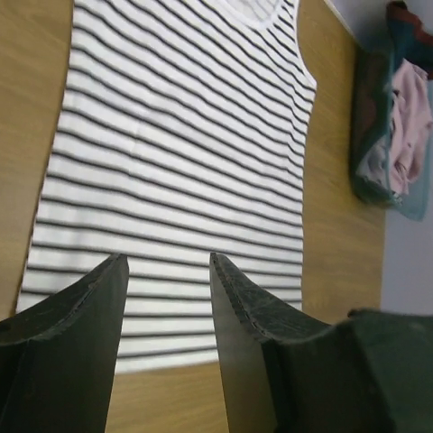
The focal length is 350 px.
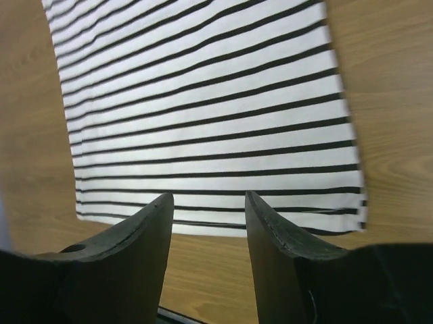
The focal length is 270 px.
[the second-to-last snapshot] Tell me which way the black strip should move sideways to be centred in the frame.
right

